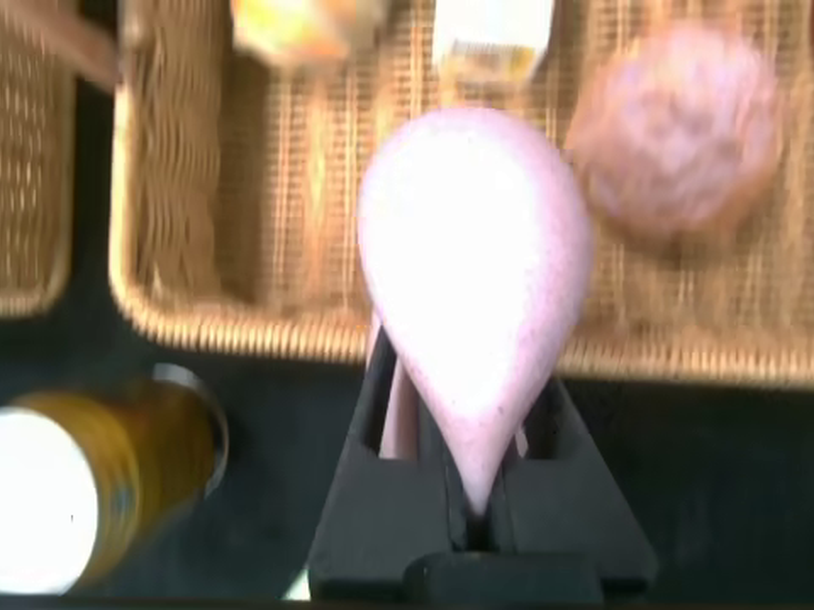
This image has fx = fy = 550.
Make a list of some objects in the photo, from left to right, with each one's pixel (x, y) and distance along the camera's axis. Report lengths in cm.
1. white small box: [499, 43], 19.8 cm
2. pink round pastry: [675, 139], 17.5 cm

